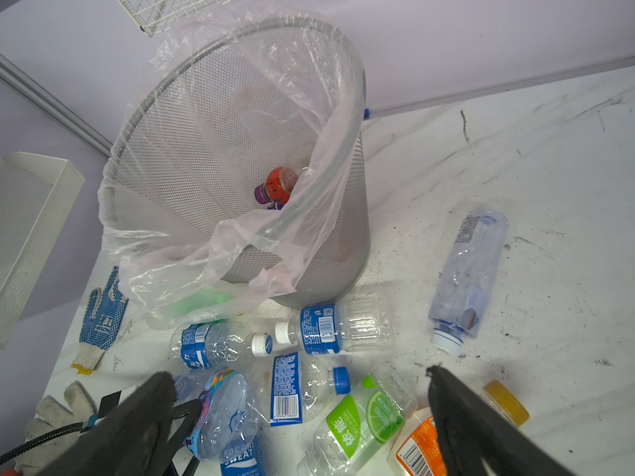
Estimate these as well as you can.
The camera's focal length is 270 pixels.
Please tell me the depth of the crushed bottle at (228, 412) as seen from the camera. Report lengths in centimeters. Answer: 31.9 cm
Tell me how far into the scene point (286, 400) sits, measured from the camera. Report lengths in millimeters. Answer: 357 mm
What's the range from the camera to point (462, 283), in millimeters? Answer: 347 mm
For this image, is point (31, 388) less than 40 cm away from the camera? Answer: No
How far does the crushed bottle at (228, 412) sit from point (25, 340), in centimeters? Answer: 54.4 cm
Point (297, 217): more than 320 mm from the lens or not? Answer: No
